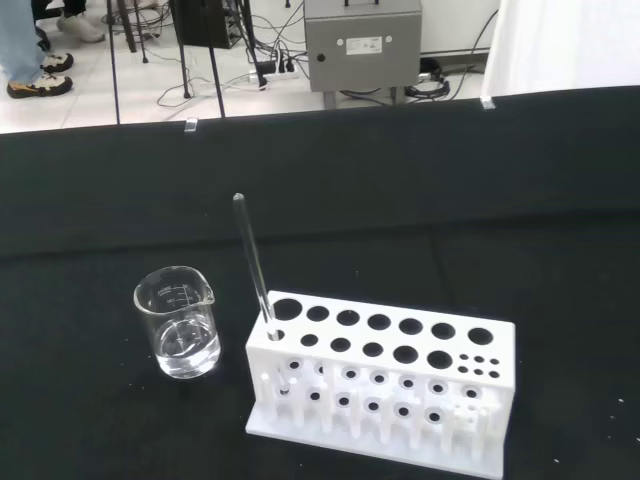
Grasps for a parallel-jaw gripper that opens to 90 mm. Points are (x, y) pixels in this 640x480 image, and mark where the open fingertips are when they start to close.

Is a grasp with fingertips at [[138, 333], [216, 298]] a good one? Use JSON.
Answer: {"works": true}

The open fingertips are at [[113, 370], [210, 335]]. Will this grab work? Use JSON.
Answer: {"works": false, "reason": "slips"}

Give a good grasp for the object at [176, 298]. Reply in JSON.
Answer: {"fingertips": [[130, 325], [222, 297]]}

